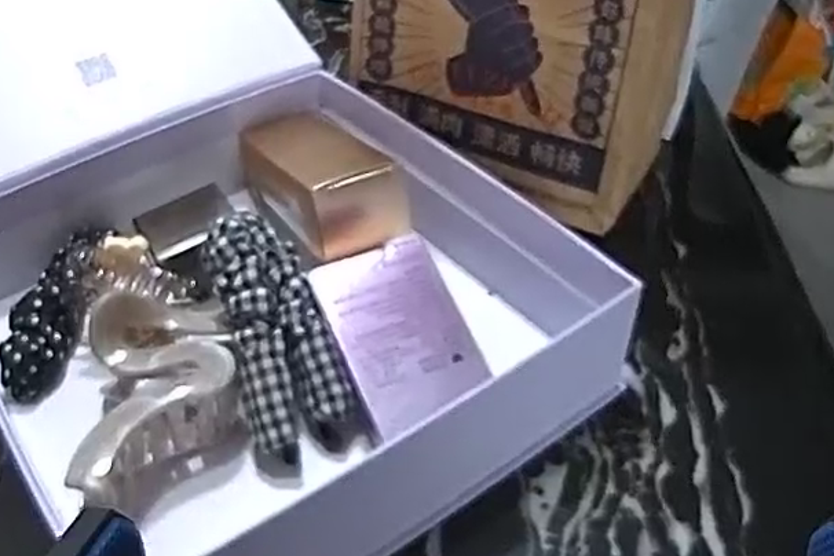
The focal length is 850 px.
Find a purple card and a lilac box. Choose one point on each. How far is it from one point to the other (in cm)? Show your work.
Purple card: pixel (413, 359), depth ≈ 31.5 cm
Lilac box: pixel (69, 41), depth ≈ 38.4 cm
Gap across the image ≈ 23.6 cm
Depth gap = 38.4 - 31.5 = 6.9 cm
Distance = √(gap across the image² + depth gap²) = √(23.6² + 6.9²) = 24.6 cm
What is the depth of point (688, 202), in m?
0.458
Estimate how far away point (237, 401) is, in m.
0.307
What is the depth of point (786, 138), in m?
1.870
